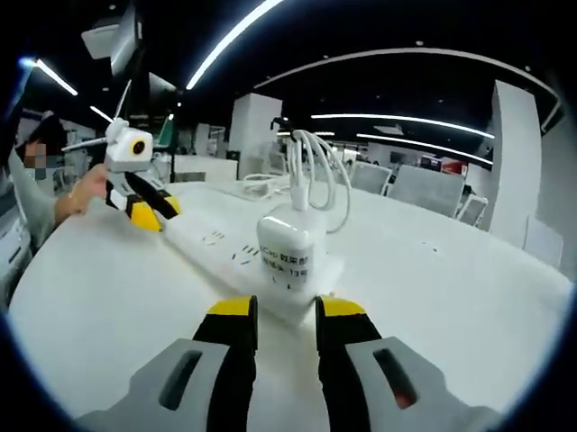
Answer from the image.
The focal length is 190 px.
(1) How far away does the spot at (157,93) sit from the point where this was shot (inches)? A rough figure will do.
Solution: 44 inches
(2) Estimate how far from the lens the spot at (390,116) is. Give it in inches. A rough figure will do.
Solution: 142 inches
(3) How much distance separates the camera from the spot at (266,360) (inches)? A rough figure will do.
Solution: 4 inches
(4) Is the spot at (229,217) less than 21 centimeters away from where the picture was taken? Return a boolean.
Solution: false
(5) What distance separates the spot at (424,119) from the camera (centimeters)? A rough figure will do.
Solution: 311 centimeters
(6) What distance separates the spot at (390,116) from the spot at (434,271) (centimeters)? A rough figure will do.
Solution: 474 centimeters
